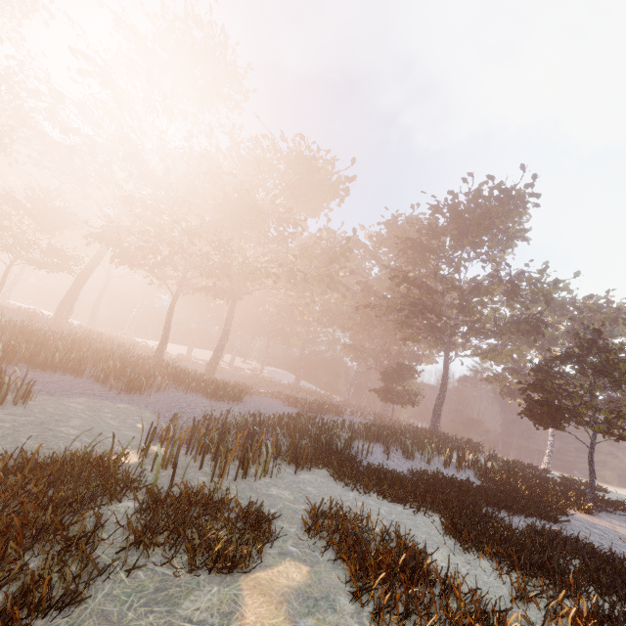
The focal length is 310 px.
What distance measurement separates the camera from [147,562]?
4.48 meters

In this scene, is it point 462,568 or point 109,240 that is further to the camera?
point 109,240

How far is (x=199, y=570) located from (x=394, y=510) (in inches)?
248

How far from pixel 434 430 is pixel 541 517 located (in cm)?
2202

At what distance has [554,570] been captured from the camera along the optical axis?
6652 mm

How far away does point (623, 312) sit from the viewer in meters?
34.6

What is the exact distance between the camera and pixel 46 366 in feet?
56.4

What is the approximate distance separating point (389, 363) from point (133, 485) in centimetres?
4785

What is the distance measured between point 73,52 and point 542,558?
132 ft

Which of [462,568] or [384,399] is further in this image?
[384,399]

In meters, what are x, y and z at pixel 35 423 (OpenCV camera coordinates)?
(-8.62, 3.42, 9.73)

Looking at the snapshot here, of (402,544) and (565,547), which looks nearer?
(402,544)

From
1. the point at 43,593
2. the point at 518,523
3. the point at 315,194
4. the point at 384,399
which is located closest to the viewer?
the point at 43,593

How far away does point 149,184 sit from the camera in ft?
100

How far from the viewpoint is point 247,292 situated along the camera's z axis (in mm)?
37750

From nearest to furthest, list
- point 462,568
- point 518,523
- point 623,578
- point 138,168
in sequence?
1. point 462,568
2. point 623,578
3. point 518,523
4. point 138,168

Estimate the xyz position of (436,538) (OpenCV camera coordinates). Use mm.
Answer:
(3016, 5495, 7629)

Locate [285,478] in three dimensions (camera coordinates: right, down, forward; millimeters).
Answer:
(-873, 5189, 9797)

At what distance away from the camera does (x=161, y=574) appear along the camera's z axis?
431 centimetres

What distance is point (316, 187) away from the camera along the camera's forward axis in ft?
150

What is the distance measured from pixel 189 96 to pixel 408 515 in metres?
47.2

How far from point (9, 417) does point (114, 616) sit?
9.45 metres

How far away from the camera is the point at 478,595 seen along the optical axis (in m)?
5.15
